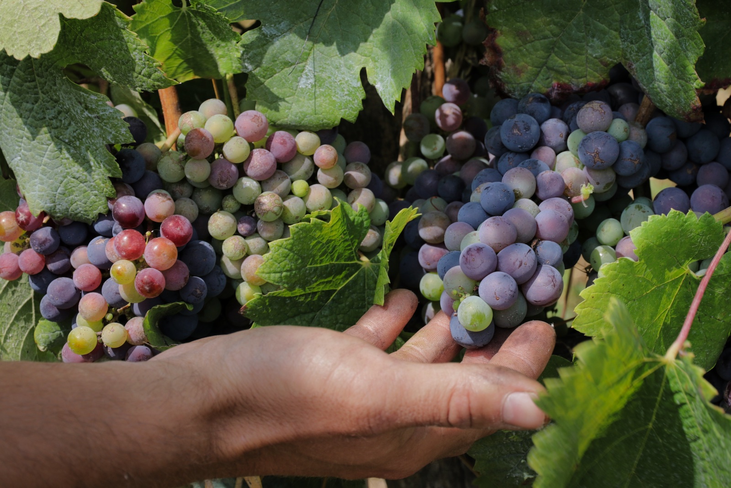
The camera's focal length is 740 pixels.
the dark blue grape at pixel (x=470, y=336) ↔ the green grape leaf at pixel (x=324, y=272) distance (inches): 2.3
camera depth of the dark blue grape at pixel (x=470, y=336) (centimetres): 24.2
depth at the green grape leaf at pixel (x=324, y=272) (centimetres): 26.4
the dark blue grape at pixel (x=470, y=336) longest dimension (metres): 0.014
